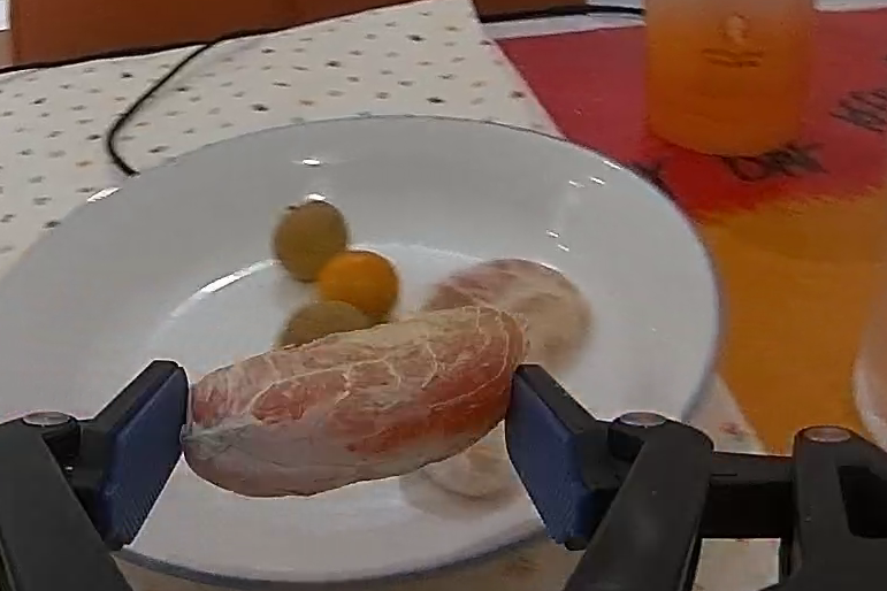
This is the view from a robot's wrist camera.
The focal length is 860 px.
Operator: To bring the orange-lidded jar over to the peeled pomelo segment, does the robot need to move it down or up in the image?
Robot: Down
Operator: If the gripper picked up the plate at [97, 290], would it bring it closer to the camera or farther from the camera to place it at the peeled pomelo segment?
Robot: Closer
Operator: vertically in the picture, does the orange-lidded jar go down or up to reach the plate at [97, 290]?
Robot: Down
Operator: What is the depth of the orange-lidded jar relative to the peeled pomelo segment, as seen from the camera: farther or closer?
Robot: Farther
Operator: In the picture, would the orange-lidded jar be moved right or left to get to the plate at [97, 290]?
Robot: Left
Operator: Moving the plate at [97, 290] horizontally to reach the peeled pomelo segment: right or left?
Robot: Right
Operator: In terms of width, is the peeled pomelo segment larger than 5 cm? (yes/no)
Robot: No
